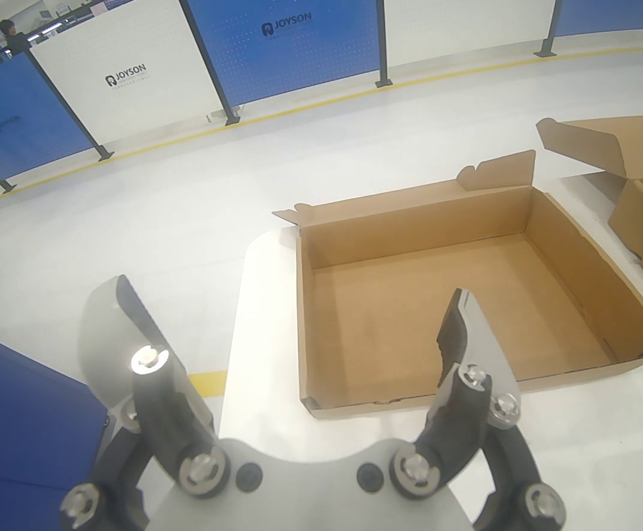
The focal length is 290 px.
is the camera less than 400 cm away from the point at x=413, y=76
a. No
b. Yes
b
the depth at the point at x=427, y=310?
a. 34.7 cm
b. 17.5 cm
a
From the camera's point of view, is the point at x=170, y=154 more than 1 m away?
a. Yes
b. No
a
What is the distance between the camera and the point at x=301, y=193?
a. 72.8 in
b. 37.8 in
a
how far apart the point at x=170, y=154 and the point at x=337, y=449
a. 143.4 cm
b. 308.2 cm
b
